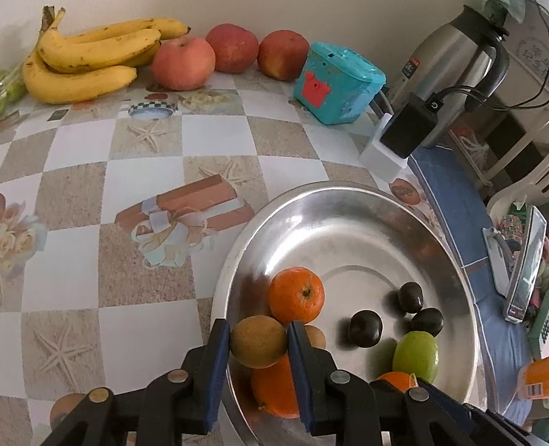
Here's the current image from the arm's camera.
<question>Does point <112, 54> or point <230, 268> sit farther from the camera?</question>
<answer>That's point <112, 54>.</answer>
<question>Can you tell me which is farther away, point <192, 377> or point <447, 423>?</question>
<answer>I'd go with point <192, 377>.</answer>
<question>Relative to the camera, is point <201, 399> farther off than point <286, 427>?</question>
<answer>No.</answer>
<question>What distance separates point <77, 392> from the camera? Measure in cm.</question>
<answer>10 centimetres, roughly.</answer>
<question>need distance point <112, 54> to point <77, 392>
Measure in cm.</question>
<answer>About 31 centimetres.</answer>
